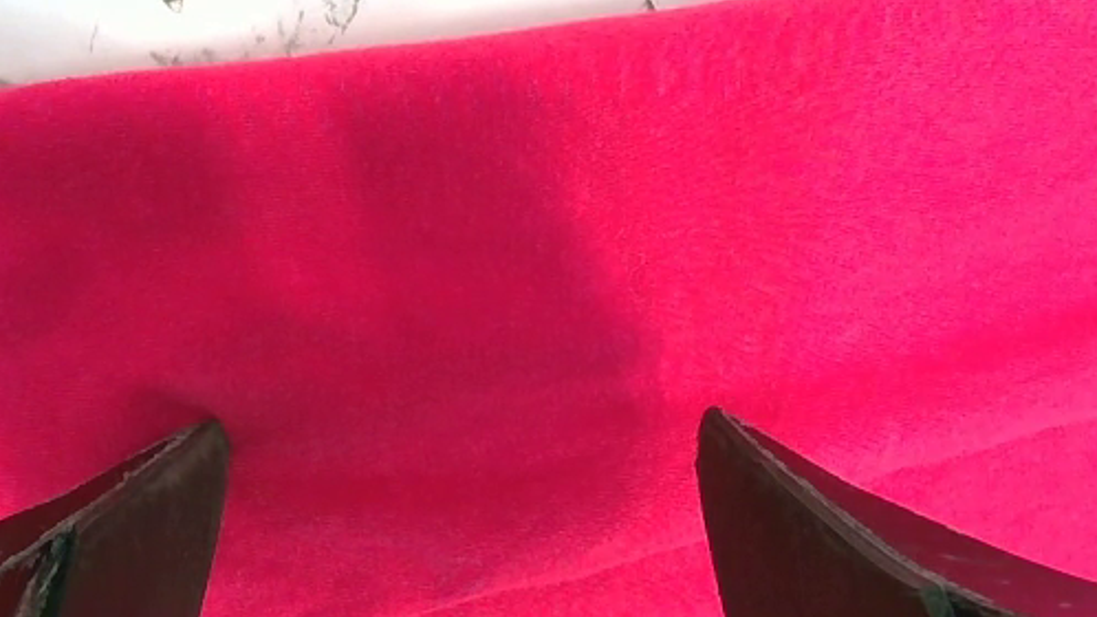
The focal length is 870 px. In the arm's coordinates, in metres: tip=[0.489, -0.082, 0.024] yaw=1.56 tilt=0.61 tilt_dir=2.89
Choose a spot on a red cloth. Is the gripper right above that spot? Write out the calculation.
Red cloth: at (461, 280)
Where the gripper would land: (455, 434)
Offset right in the picture ≈ 0.002 m
Offset up in the picture ≈ 0.028 m
Picture right, in the arm's axes = (cos(yaw), sin(yaw)) = (cos(1.56), sin(1.56)) = (0.011, 1.000)
Picture up, in the arm's axes = (-sin(yaw), cos(yaw)) = (-1.000, 0.011)
Move = offset right × picture right + offset up × picture up = 0.002 × (0.011, 1.000) + 0.028 × (-1.000, 0.011) = (-0.028, 0.002) m
Target = tip + move = (0.489, -0.082) + (-0.028, 0.002) = (0.461, -0.080) m
Length of the move = √((-0.028)² + 0.002²) = 0.028 m
Lined up (within 0.02 m)? 0.028 ≥ 0.02, so no
